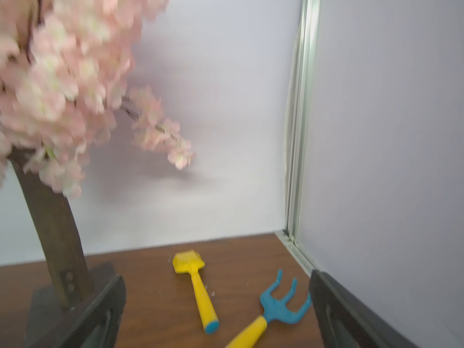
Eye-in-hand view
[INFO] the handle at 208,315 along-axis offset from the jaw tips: 126 mm.
